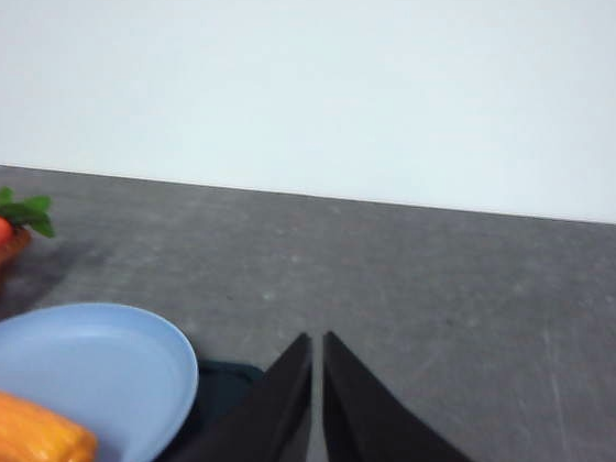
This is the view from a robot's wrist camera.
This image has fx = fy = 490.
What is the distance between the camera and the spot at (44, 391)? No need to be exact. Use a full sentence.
Looking through the camera, the spot at (44, 391) is about 382 millimetres away.
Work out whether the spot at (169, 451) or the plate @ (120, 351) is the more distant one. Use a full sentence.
Looking at the spot at (169, 451) and the plate @ (120, 351), the one further back is the plate @ (120, 351).
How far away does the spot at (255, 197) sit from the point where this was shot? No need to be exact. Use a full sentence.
The spot at (255, 197) sits 755 millimetres from the camera.
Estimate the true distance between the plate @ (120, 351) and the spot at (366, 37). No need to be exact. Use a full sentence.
The estimated distance from the spot at (366, 37) to the plate @ (120, 351) is 493 millimetres.
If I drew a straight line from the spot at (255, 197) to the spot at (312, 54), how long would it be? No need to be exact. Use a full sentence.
Going straight from the spot at (255, 197) to the spot at (312, 54) covers 223 millimetres.
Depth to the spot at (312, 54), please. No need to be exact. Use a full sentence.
The range from the camera to the spot at (312, 54) is 678 millimetres.
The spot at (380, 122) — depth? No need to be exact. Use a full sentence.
The depth of the spot at (380, 122) is 710 millimetres.
